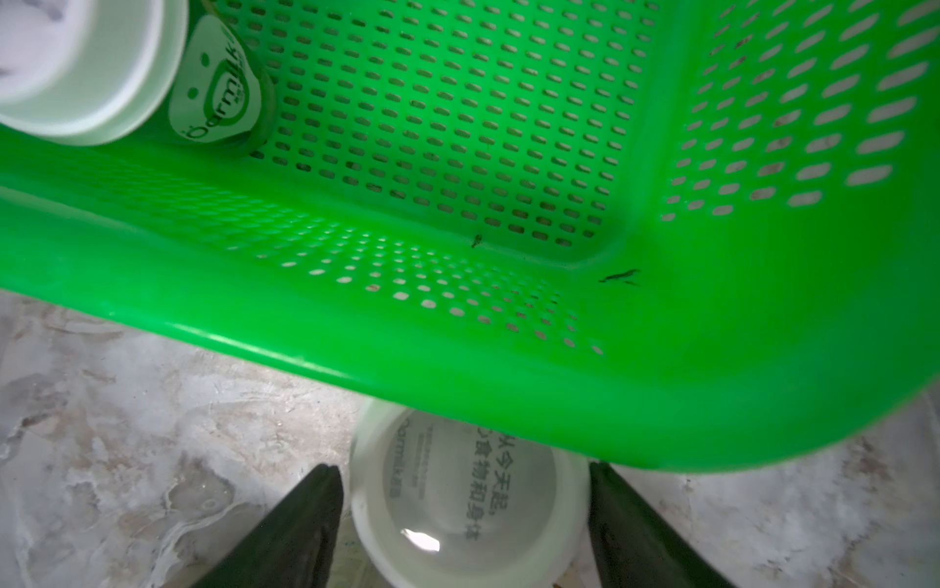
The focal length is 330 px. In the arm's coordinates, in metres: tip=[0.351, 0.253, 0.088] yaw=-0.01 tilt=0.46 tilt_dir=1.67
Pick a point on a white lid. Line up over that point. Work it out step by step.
White lid: at (471, 501)
Where the gripper would land: (465, 478)
Gap right in the image ~ 0.002 m
Gap up in the image ~ -0.006 m
Image right, in the arm's axes = (cos(yaw), sin(yaw)) = (cos(-0.01), sin(-0.01)) = (1.000, -0.010)
Image up, in the arm's axes = (-sin(yaw), cos(yaw)) = (0.010, 1.000)
Move = gap right * image right + gap up * image up = 0.002 * (1.000, -0.010) + (-0.006) * (0.010, 1.000) = (0.002, -0.006) m
New position = tip + move = (0.351, 0.253) + (0.002, -0.006) = (0.353, 0.247) m
Length of the move = sqrt(0.002**2 + (-0.006)**2) = 0.006 m
Lined up already (within 0.02 m)? 0.006 < 0.02, so yes
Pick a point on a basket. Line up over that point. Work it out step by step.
Basket: at (579, 225)
Where the gripper would land: (465, 478)
Gap right in the image ~ 0.050 m
Gap up in the image ~ 0.080 m
Image right, in the arm's axes = (cos(yaw), sin(yaw)) = (cos(-0.01), sin(-0.01)) = (1.000, -0.010)
Image up, in the arm's axes = (-sin(yaw), cos(yaw)) = (0.010, 1.000)
Move = gap right * image right + gap up * image up = 0.050 * (1.000, -0.010) + 0.080 * (0.010, 1.000) = (0.051, 0.080) m
New position = tip + move = (0.351, 0.253) + (0.051, 0.080) = (0.402, 0.333) m
Length of the move = sqrt(0.051**2 + 0.080**2) = 0.095 m
Lined up already (within 0.02 m)? 0.095 >= 0.02, so no
